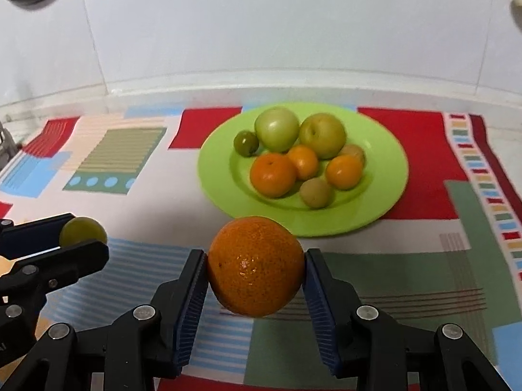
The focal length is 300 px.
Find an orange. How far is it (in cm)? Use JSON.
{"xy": [254, 257], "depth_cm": 10.0}
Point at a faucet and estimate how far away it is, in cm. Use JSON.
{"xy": [6, 144], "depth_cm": 40.8}
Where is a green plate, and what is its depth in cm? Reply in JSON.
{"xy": [222, 170], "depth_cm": 30.0}
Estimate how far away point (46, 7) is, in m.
0.34
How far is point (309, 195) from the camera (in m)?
0.25
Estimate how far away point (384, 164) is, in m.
0.28
